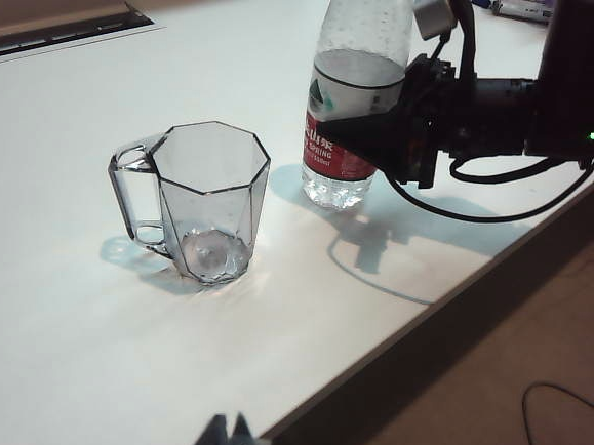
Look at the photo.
Q1. Dragging a cursor across the photo from the right edge to the left edge, which would it pass first, the bottle at (x=362, y=51) or the mug at (x=205, y=169)?
A1. the bottle

Q2. A gripper sweeps horizontally across the image from the right edge to the left edge. Which does it pass first, the mug at (x=205, y=169) or the bottle at (x=362, y=51)?
A2. the bottle

